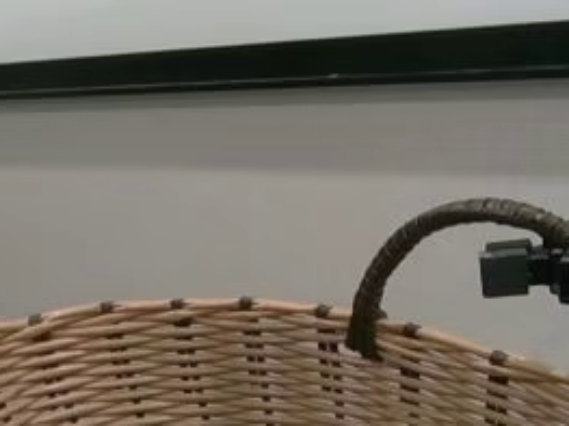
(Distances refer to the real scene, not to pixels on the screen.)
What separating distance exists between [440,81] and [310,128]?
18.8 centimetres

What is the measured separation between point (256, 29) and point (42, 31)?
1.221ft

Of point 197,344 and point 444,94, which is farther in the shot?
point 444,94

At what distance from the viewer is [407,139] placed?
1.078m

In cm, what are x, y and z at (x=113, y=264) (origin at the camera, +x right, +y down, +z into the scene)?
(-29.1, 8.8, 141.9)

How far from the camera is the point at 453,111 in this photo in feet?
3.397

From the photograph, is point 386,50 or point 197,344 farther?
point 386,50

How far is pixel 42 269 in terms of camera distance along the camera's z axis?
1516 mm

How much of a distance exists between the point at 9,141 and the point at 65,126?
0.470ft

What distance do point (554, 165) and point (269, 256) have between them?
417 mm

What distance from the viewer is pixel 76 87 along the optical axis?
50.79 inches

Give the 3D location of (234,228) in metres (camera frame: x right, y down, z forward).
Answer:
(-0.076, 0.024, 1.262)

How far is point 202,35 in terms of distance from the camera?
1.148 metres

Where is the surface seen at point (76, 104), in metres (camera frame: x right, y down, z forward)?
(-0.324, -0.168, 1.316)

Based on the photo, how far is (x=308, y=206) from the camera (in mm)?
1187

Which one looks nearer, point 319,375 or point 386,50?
point 319,375

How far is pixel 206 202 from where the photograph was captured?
126.9cm

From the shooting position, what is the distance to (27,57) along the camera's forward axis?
131.3 cm

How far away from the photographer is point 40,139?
54.63 inches

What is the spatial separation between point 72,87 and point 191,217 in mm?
270

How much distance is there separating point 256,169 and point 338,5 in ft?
0.864
